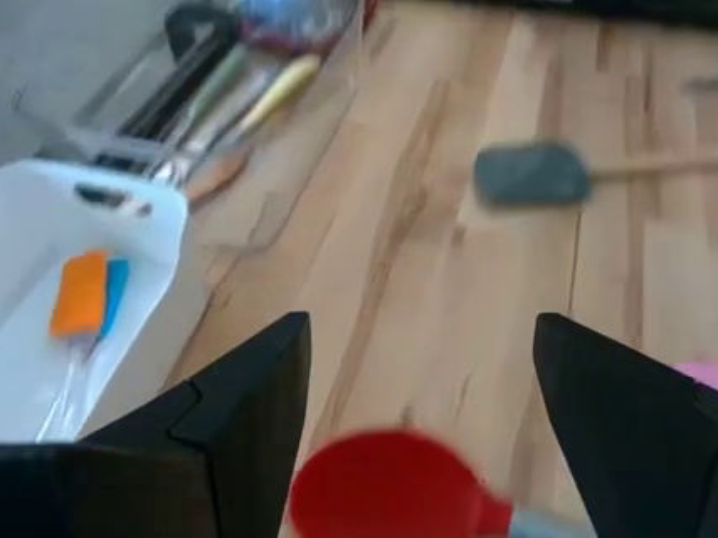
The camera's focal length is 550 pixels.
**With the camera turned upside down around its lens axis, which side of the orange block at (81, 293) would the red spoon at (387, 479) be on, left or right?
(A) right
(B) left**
(B) left

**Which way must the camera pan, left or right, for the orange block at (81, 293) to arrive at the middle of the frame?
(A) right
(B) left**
(B) left

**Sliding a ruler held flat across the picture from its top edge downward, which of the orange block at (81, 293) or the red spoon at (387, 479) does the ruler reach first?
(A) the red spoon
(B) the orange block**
(B) the orange block

